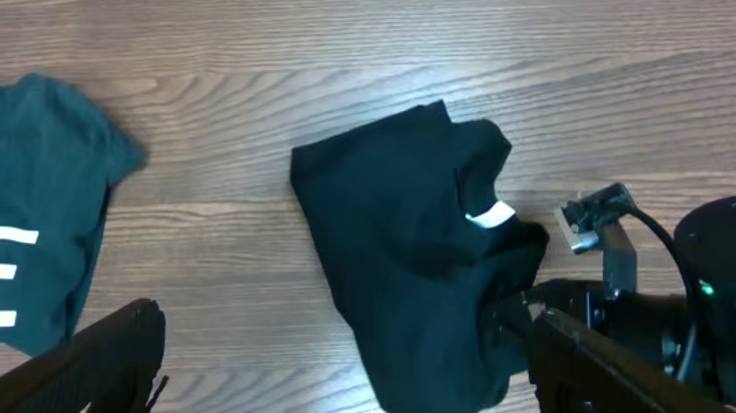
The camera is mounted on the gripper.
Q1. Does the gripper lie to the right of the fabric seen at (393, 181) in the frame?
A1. No

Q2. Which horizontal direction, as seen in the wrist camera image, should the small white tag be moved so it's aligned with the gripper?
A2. left

